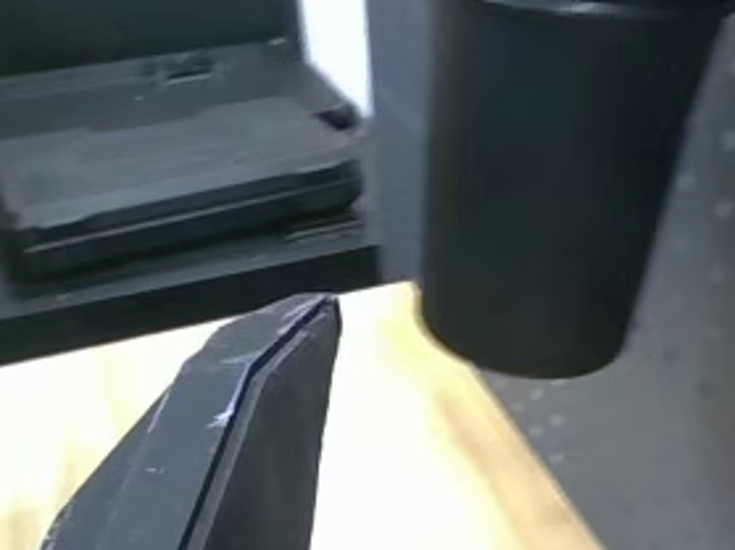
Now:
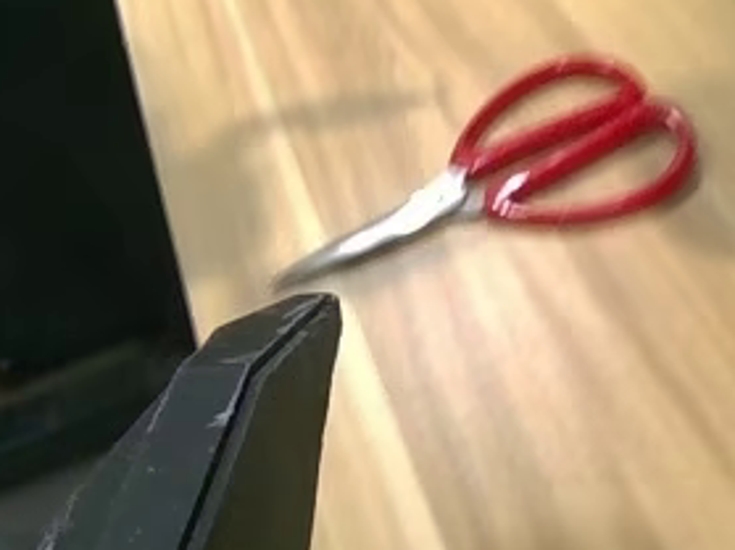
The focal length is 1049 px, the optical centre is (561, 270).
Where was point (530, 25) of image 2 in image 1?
[322, 532]
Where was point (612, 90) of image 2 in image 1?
out of view
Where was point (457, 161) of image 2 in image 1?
out of view
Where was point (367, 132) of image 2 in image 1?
out of view
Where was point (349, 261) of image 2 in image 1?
out of view
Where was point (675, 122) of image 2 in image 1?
out of view
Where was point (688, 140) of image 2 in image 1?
out of view
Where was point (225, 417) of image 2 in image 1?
on the gripper
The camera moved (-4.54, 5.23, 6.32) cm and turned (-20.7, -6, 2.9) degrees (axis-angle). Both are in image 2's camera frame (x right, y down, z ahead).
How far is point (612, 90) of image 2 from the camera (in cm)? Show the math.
Match in image 1: out of view, so can't triangulate
Estimated depth ≈ 43.1 cm
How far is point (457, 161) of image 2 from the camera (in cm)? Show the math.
Match in image 1: out of view, so can't triangulate
Estimated depth ≈ 40.4 cm
